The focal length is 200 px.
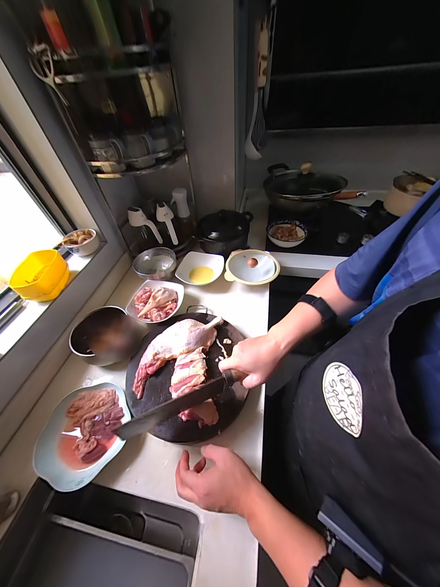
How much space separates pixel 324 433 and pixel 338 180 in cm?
99.4

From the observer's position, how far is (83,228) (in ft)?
2.30

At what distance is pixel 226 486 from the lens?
31.2 centimetres

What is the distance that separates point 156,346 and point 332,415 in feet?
1.42

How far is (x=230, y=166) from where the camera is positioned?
117.5 centimetres

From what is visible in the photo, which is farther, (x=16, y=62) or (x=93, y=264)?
(x=93, y=264)

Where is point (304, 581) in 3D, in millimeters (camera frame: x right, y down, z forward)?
(96, 325, 229)

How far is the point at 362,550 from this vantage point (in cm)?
22.9

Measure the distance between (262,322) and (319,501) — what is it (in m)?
0.45

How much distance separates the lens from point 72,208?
65.8cm

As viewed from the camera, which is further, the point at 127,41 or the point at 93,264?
the point at 93,264

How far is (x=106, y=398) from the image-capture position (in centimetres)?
49.9

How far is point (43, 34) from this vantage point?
0.40m

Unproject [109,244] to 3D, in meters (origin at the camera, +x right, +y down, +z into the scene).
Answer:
(-0.414, -0.184, 0.761)

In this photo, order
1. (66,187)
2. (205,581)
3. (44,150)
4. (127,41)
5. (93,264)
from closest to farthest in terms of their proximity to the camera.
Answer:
(205,581)
(127,41)
(44,150)
(66,187)
(93,264)

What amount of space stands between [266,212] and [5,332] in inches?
50.37

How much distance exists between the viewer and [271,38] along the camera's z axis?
63.2 cm

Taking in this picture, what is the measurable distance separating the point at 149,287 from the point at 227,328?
32.6 centimetres

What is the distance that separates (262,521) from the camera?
11.22 inches

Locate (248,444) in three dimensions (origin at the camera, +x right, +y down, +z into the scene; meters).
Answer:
(0.062, 0.337, 0.451)

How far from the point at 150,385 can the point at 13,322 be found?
1.289 ft

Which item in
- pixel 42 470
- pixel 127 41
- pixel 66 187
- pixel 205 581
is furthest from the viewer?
pixel 66 187

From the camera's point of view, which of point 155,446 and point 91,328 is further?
point 91,328
